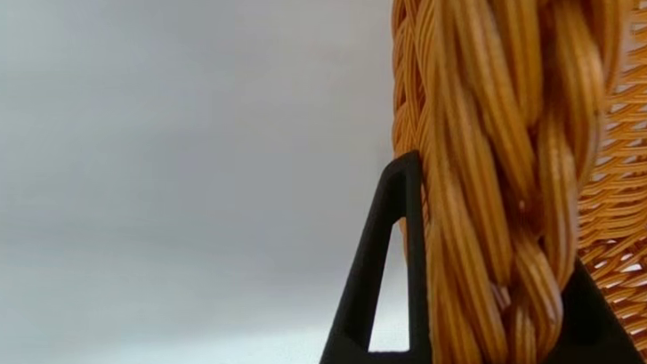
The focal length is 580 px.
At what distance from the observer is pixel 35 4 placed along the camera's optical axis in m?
0.181

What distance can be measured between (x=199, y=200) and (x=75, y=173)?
0.138 ft

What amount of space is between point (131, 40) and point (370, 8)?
81 millimetres

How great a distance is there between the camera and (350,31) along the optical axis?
0.696 feet

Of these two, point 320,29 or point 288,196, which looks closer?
point 320,29

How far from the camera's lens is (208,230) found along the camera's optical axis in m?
0.233

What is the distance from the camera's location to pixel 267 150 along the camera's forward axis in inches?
8.86

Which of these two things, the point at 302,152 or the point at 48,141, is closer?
the point at 48,141

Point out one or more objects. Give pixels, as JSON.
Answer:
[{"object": "braid", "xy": [513, 134]}]

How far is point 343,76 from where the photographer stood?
22.0 centimetres

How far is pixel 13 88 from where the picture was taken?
190mm

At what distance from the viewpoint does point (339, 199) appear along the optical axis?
24.5 cm

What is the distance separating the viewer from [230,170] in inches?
8.82

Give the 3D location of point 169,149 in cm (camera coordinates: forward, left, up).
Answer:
(21.3, 5.3, 1.1)

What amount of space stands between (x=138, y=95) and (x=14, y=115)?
0.036 m

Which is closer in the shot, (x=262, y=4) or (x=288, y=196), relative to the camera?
(x=262, y=4)

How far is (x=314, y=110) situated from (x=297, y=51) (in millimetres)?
24

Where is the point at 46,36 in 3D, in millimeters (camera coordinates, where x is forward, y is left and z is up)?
(186, 81, 43)
